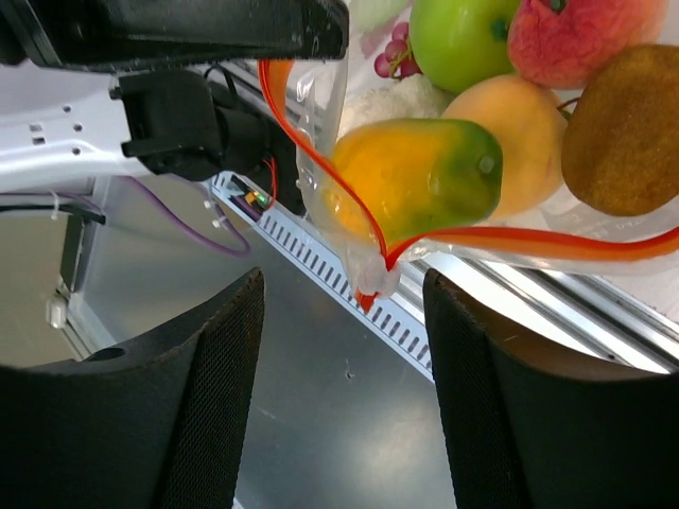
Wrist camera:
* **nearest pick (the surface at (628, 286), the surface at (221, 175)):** The surface at (628, 286)
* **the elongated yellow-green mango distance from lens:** 18.0 cm
